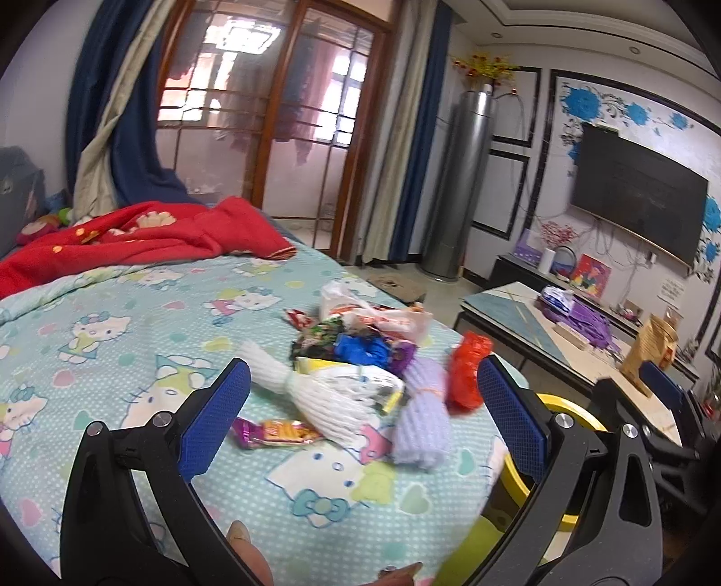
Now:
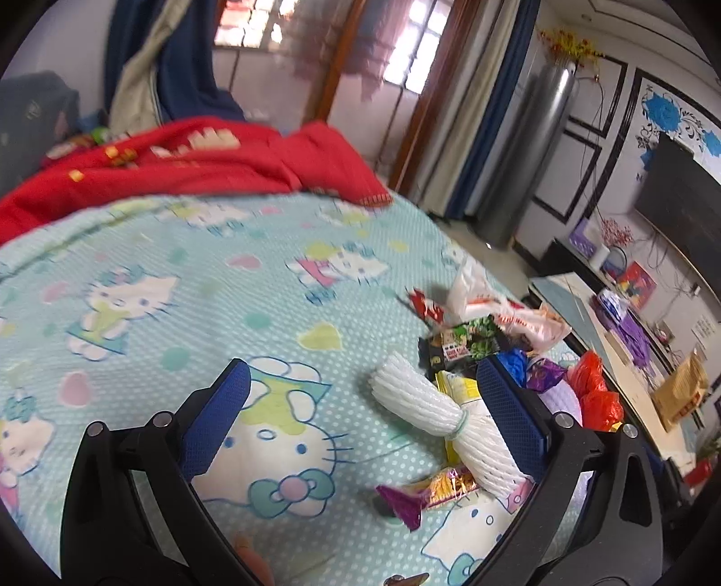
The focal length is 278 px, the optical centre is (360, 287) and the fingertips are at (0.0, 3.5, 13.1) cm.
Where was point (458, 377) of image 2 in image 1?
[306, 358]
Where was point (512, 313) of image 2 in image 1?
[375, 313]
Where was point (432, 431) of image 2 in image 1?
[273, 388]
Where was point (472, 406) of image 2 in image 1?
[313, 375]
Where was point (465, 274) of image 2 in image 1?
[326, 290]
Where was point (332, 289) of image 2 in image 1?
[231, 316]
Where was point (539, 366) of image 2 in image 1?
[398, 349]
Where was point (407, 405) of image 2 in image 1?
[253, 370]
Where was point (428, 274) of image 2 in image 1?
[315, 300]
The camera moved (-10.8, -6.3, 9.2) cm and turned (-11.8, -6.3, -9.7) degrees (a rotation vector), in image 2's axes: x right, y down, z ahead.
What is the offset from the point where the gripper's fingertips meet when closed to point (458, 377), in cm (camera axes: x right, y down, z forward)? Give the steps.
Same point in image 1: (306, 358)
Lens distortion: too large to triangulate
Depth ≈ 20.1 cm
Right of the camera ≈ 7.7 cm
Down from the camera ≈ 7.1 cm
From the fingertips = (right, down, depth) − fingertips = (7.7, 7.1, 20.1) − (0.0, 3.5, 13.1) = (7.7, 3.6, 7.0) cm
Between the fingers? no
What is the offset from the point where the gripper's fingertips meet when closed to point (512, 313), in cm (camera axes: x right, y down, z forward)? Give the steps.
Same point in image 1: (375, 313)
Lens distortion: too large to triangulate
Depth ≈ 27.8 cm
Right of the camera ≈ 17.1 cm
Down from the camera ≈ 2.9 cm
From the fingertips = (right, down, depth) − fingertips = (17.1, 2.9, 27.8) − (0.0, 3.5, 13.1) = (17.1, -0.6, 14.7) cm
Between the fingers? no
